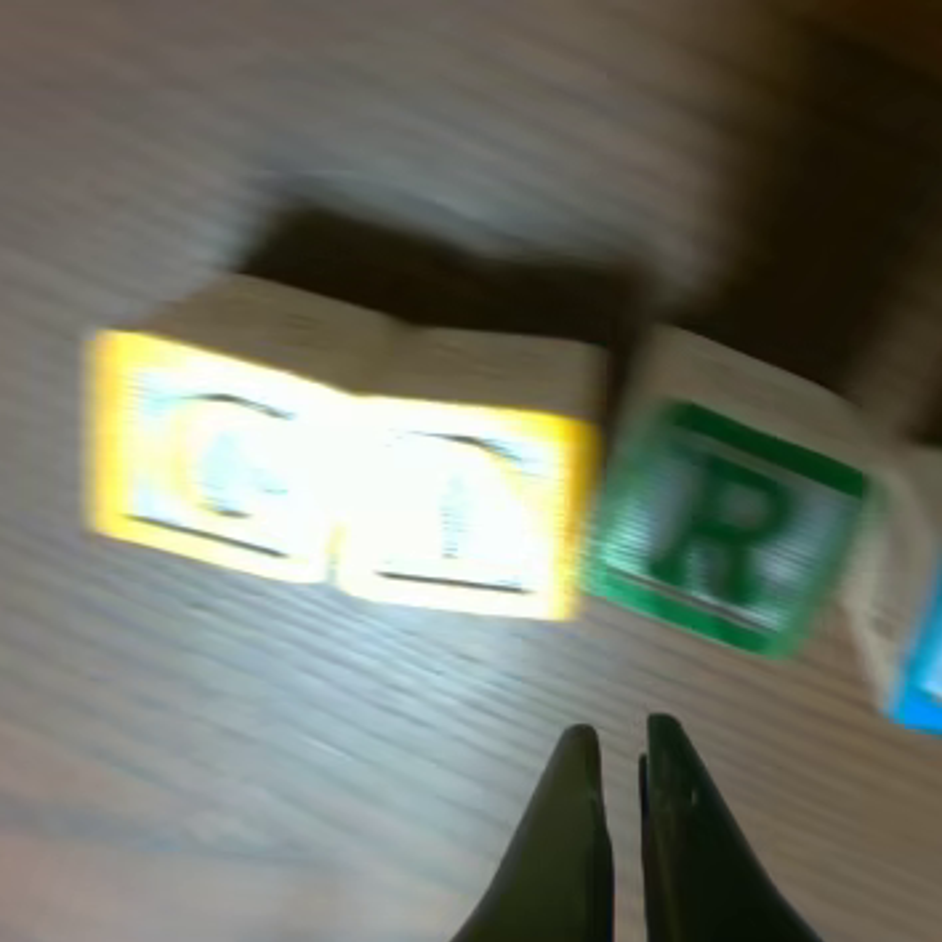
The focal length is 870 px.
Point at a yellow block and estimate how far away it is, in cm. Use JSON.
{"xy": [461, 541], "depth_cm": 10.9}
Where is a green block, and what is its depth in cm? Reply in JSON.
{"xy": [727, 517], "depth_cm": 10.8}
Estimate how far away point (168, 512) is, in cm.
11.0
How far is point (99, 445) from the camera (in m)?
0.141
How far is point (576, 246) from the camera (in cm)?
12.3
